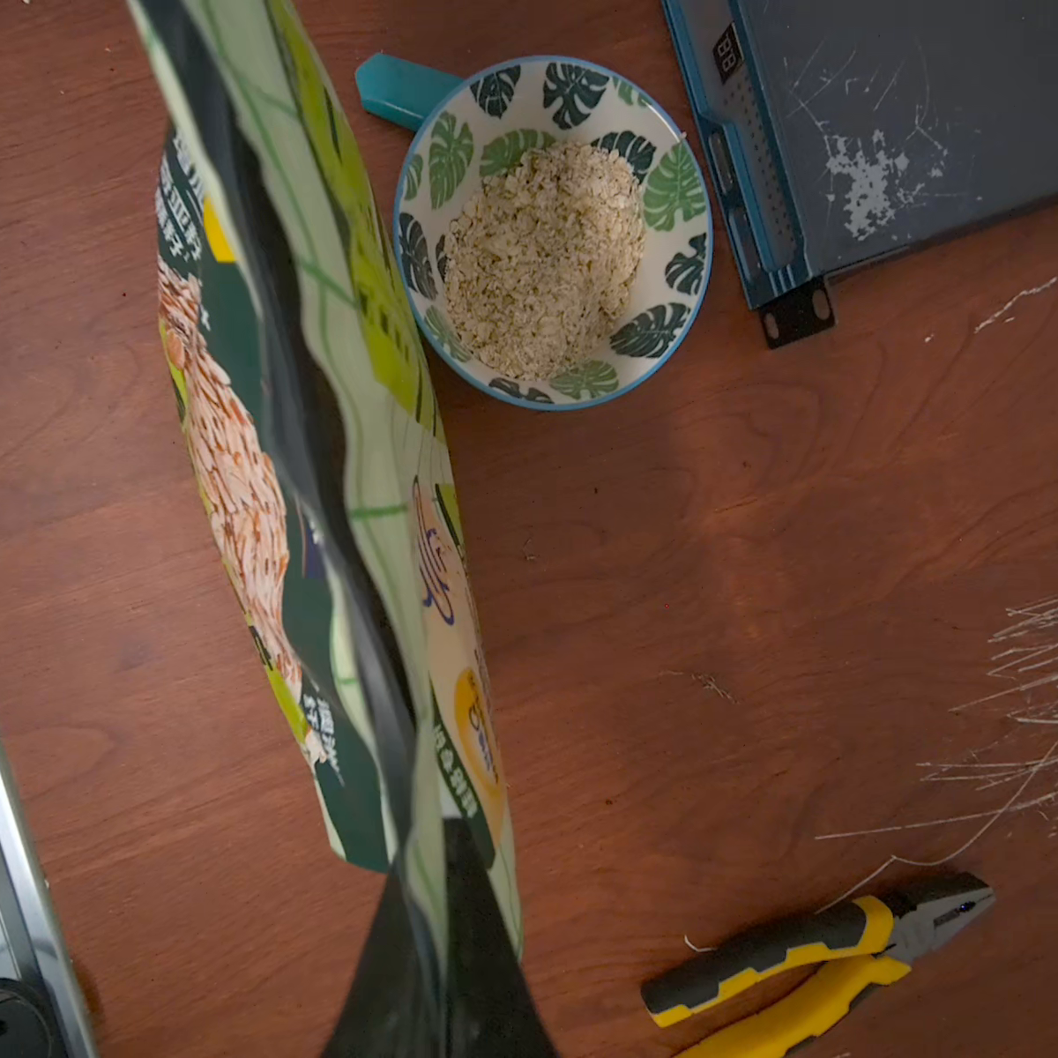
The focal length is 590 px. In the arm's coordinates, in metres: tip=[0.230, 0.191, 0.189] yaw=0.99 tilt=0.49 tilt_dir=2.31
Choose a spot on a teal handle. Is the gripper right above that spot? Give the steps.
Teal handle: at (404, 90)
Where the gripper would land: (396, 639)
Offset right in the picture ≈ 0.003 m
Offset up in the picture ≈ 0.229 m
Picture right, in the arm's axes = (cos(yaw), sin(yaw)) = (cos(0.99), sin(0.99)) = (0.549, 0.836)
Picture up, in the arm's axes = (-sin(yaw), cos(yaw)) = (-0.836, 0.549)
Move = offset right × picture right + offset up × picture up = 0.003 × (0.549, 0.836) + 0.229 × (-0.836, 0.549) = (-0.190, 0.128) m
Target = tip + move = (0.230, 0.191) + (-0.190, 0.128) = (0.040, 0.319) m
Distance to move = √((-0.190)² + 0.128²) = 0.229 m
Lined up (within 0.02 m)? 0.229 ≥ 0.02, so no
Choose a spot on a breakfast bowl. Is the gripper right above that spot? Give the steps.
Breakfast bowl: at (539, 100)
Where the gripper would land: (396, 639)
Offset right in the picture ≈ 0.054 m
Offset up in the picture ≈ 0.208 m
Picture right, in the arm's axes = (cos(yaw), sin(yaw)) = (cos(0.99), sin(0.99)) = (0.549, 0.836)
Picture up, in the arm's axes = (-sin(yaw), cos(yaw)) = (-0.836, 0.549)
Move = offset right × picture right + offset up × picture up = 0.054 × (0.549, 0.836) + 0.208 × (-0.836, 0.549) = (-0.144, 0.159) m
Target = tip + move = (0.230, 0.191) + (-0.144, 0.159) = (0.086, 0.350) m
Distance to move = √((-0.144)² + 0.159²) = 0.215 m
Lined up (within 0.02 m)? 0.215 ≥ 0.02, so no
